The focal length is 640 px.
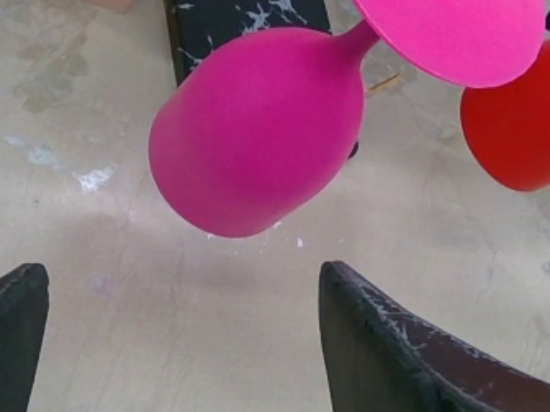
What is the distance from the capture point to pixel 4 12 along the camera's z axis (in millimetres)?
409

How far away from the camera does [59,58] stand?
0.420 m

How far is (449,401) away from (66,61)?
40.1 cm

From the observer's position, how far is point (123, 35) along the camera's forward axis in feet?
1.476

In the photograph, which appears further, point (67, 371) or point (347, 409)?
point (67, 371)

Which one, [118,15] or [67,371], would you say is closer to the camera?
[67,371]

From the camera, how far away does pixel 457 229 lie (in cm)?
55.9

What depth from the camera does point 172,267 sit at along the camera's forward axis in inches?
16.46

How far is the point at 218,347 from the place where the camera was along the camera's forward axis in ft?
1.375

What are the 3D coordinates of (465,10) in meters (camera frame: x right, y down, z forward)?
(0.054, -0.056, 0.184)

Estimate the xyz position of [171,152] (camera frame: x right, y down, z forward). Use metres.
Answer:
(-0.046, -0.024, 0.279)

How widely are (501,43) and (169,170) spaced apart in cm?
15.5

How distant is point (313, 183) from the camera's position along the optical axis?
263 mm

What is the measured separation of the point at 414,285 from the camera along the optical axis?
517 millimetres

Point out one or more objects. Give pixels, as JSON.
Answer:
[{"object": "magenta glass", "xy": [257, 139]}]

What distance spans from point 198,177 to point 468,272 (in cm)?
34.8

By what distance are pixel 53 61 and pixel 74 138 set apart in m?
0.057

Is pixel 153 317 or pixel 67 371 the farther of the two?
pixel 153 317
